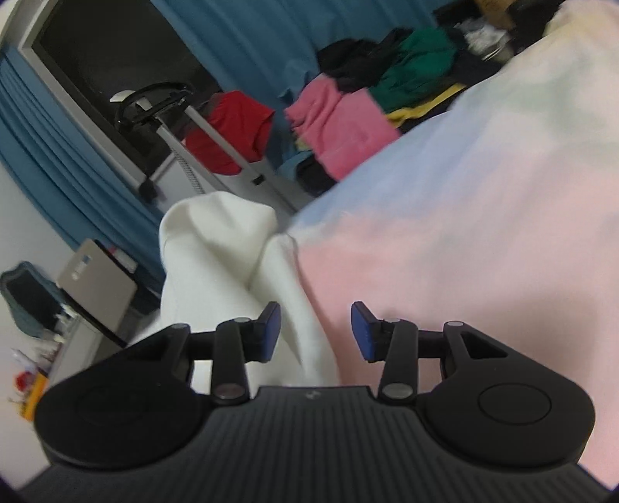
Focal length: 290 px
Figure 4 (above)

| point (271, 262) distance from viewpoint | 26.0 cm. |
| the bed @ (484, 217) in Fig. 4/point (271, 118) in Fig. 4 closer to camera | The bed @ (484, 217) in Fig. 4. |
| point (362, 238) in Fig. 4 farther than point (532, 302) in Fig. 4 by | 12.4 cm. |
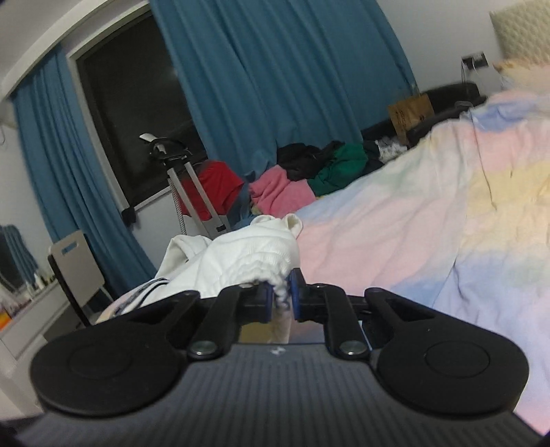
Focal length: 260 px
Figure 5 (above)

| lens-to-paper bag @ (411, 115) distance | 128.2 cm. |
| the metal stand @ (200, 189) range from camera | 129.3 cm. |
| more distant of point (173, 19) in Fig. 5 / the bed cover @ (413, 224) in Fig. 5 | Point (173, 19) in Fig. 5. |
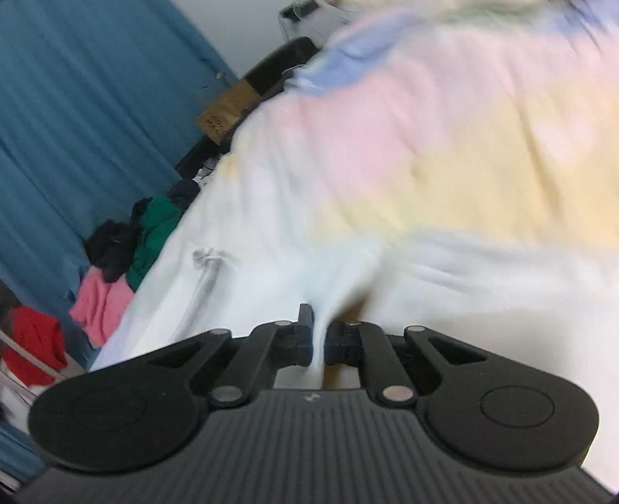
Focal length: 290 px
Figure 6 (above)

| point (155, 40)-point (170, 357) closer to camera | Point (170, 357). |
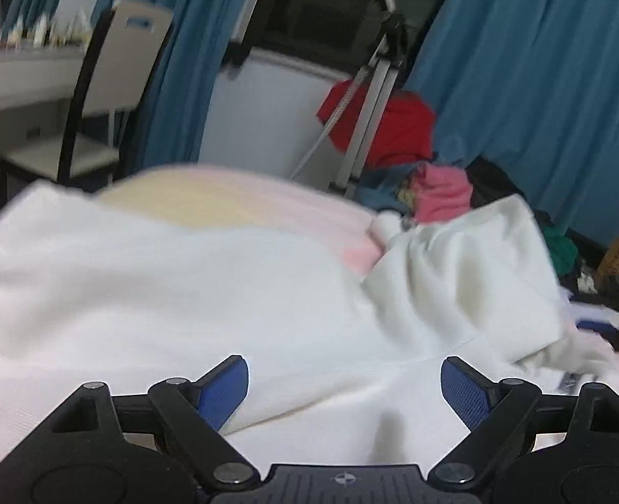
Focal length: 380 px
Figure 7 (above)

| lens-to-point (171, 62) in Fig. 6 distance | 114.0 cm. |
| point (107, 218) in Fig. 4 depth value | 148.6 cm. |
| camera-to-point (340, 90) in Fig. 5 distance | 147.4 cm. |
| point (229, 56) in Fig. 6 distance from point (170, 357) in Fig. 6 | 172.4 cm. |
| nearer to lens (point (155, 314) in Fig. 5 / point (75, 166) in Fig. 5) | Point (155, 314) in Fig. 5. |
